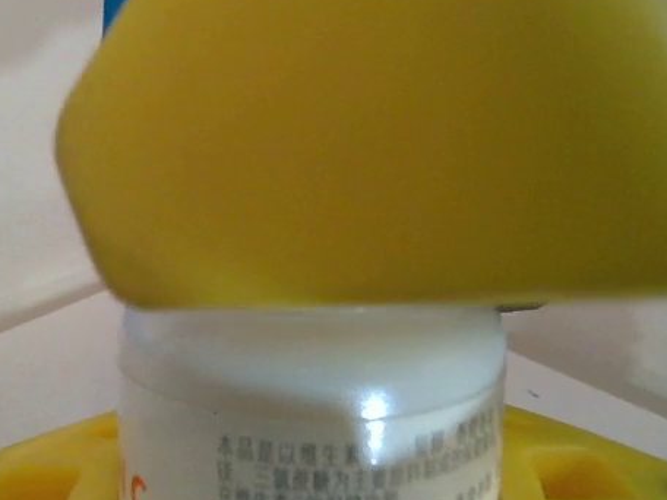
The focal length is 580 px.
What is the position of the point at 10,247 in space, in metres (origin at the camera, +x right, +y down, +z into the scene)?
(-0.290, -0.001, 0.497)

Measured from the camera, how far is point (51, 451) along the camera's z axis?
0.070 meters

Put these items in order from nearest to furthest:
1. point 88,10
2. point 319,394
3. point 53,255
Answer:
1. point 319,394
2. point 88,10
3. point 53,255

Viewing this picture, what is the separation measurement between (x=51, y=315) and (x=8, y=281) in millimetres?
51

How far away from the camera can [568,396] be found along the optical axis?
0.585m

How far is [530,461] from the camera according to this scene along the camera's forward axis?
0.235 ft

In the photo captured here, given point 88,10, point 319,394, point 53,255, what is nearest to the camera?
point 319,394

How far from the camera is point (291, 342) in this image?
53mm

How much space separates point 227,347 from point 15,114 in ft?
1.614

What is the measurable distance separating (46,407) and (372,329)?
17.82 inches

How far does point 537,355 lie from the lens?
0.681 metres

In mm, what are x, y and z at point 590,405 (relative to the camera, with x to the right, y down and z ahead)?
(245, 148, 577)

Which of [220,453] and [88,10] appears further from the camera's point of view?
[88,10]

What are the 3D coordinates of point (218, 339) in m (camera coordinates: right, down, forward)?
(-0.011, 0.008, 0.054)

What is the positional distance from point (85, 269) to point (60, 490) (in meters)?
0.564

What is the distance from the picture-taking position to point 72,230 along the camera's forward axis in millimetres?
551

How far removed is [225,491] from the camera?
0.053m

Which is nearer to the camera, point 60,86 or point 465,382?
point 465,382

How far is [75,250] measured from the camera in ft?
1.852

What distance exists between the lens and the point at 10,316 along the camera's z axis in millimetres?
521

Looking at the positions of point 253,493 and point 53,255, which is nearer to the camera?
point 253,493

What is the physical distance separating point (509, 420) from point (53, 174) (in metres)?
0.522
